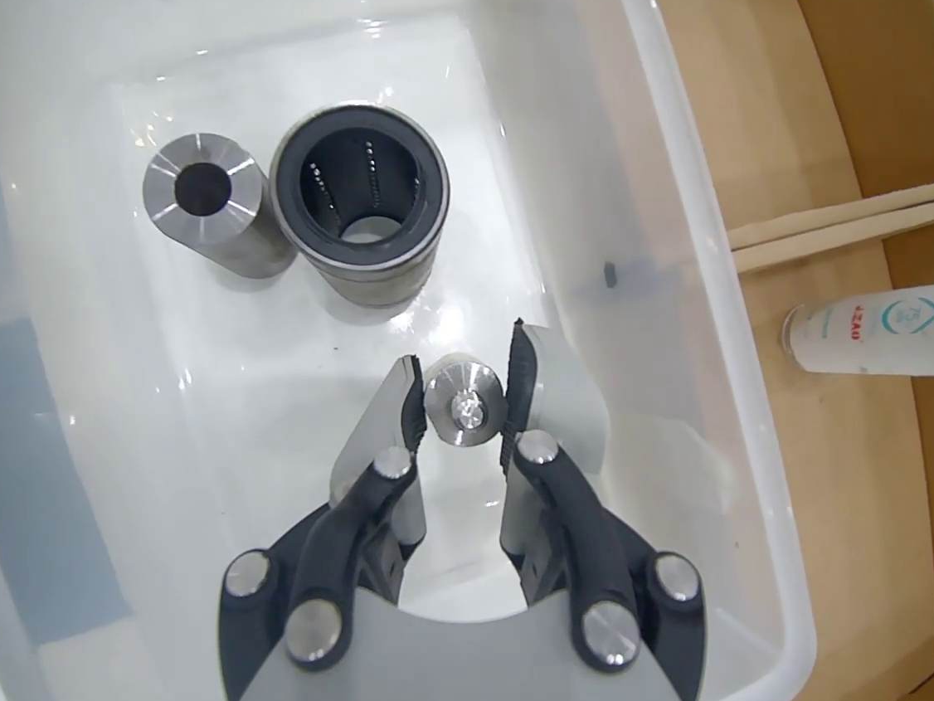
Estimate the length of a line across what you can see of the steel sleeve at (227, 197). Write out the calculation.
Real size: about 3.7 cm
Opposite edges: (198, 252), (251, 156)
Size in the image = sqrt((251 - 198)^2 + (252 - 156)^2) = 110 px
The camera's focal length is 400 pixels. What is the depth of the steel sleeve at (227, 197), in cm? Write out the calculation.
Depth = focal length * real size / size in the image = 400 * 3.7 / 110 = 13.5 cm
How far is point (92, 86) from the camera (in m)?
0.17
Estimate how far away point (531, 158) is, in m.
0.18
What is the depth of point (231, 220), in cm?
13.0
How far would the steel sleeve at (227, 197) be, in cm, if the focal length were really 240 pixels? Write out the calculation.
Depth = focal length * real size / size in the image = 240 * 3.7 / 110 = 8.1 cm
